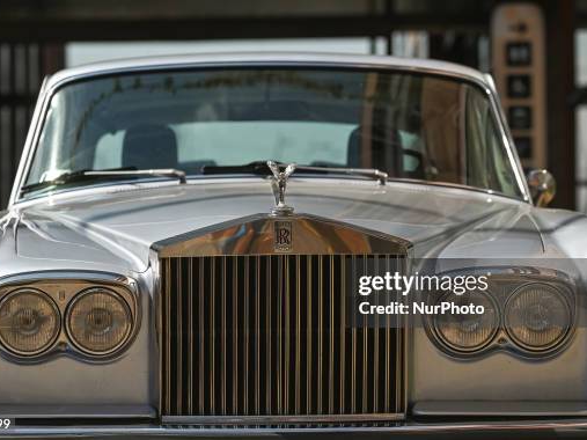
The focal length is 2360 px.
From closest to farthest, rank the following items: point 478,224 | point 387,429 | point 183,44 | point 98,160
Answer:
point 387,429 → point 478,224 → point 98,160 → point 183,44

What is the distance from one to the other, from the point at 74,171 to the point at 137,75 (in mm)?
733

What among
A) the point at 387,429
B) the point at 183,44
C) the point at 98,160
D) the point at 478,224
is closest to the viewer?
the point at 387,429

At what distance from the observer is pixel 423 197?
25.1ft

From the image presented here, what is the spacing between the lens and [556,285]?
236 inches

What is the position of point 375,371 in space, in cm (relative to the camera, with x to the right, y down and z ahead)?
(21, 38, 597)

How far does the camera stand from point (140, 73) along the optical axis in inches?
345

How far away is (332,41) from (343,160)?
17158 mm

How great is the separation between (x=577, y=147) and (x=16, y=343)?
1814 centimetres

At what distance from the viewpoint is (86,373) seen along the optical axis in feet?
19.5

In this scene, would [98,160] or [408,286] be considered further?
[98,160]

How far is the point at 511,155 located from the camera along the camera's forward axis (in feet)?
28.9

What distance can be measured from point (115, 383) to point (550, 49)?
19.4 m

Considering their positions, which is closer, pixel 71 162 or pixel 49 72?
pixel 71 162

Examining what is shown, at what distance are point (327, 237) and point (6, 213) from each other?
1.83m

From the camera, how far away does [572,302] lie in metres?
5.99

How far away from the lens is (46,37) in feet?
84.7

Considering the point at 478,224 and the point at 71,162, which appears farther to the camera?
the point at 71,162

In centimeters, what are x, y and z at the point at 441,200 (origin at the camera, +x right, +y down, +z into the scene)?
(48, -6, 760)

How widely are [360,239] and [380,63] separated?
306 centimetres

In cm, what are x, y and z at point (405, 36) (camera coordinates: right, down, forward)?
(124, -202, 2602)

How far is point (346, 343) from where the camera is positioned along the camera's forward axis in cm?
598

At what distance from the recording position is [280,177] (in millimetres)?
6402
